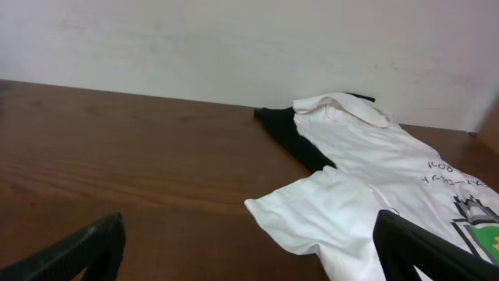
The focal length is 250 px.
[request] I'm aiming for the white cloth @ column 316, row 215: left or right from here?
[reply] For the white cloth, it's right.
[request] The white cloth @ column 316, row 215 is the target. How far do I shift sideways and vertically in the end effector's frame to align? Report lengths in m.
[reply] It's 0.089m to the right and 0.157m down.
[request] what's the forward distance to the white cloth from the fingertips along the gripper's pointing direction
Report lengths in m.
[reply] Roughly 0.190m.
